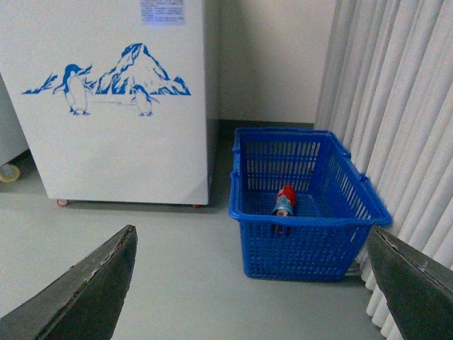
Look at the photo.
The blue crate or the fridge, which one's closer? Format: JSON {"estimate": "blue crate"}
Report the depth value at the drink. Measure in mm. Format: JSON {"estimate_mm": 917}
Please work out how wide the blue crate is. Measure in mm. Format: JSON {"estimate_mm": 337}
